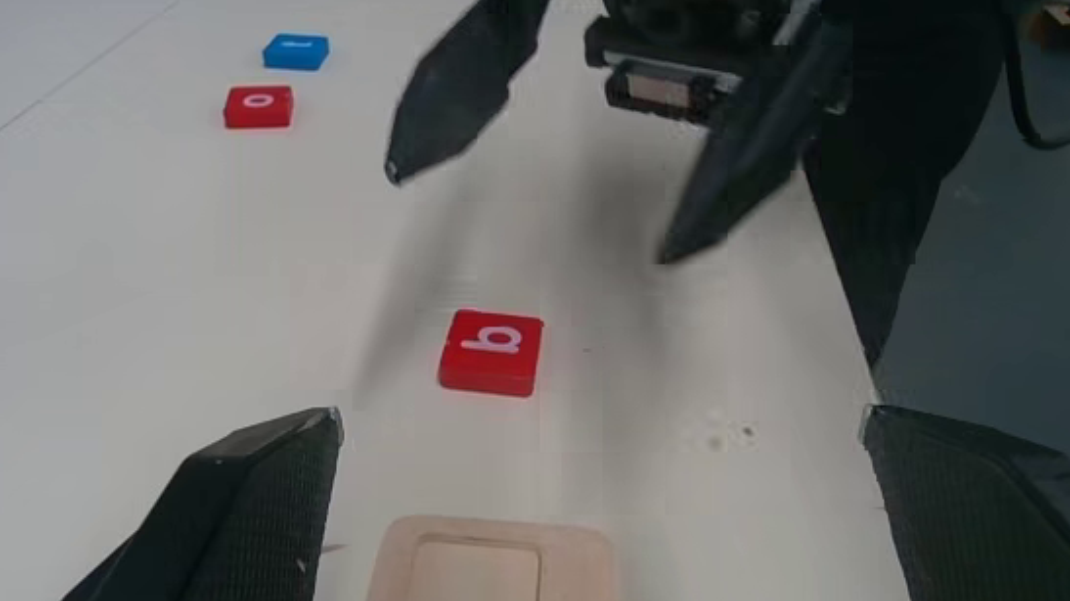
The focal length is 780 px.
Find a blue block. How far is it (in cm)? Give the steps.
Position in the image: (298, 53)
Endpoints: (265, 51), (329, 51)
Size in the image = 329 - 265 = 64 px
Actual size ~ 3.8 cm
Distance from the camera = focal length * actual size / size in the image = 780 * 3.8 / 64 = 46.3 cm
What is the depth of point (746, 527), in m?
0.227
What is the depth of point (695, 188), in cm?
17.0
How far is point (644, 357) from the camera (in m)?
0.283
